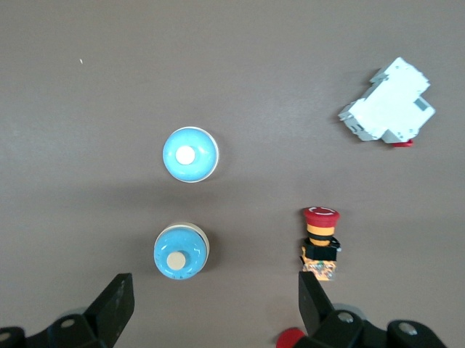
Input: Tell me which way, left or right, the TCP should go for the red-capped push button at pixel [320, 242].
Output: right
